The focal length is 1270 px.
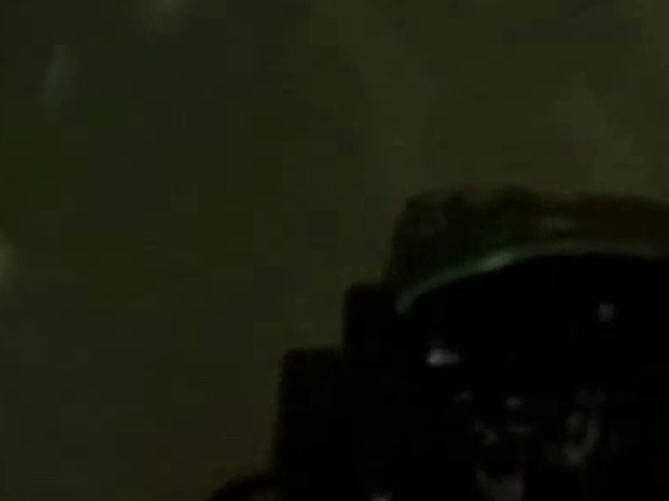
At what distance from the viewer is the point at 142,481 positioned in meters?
0.323

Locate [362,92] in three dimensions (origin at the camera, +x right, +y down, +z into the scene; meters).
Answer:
(0.007, -0.043, 0.344)

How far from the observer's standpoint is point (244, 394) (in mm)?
332

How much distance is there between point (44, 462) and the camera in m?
0.316

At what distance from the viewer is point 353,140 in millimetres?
343

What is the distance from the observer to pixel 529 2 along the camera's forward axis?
14.18 inches

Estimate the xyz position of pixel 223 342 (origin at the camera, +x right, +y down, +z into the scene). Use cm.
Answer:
(-2.9, 2.4, 33.1)

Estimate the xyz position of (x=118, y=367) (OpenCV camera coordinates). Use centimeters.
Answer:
(-5.5, 3.0, 32.2)

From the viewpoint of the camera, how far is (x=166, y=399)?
1.069 ft

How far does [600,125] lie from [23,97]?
0.163 m

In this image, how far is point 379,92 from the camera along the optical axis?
0.345 meters

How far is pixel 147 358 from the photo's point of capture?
1.064 ft

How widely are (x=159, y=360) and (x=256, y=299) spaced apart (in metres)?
0.030

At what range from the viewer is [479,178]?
355mm

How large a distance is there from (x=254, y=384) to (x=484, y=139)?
9.4cm
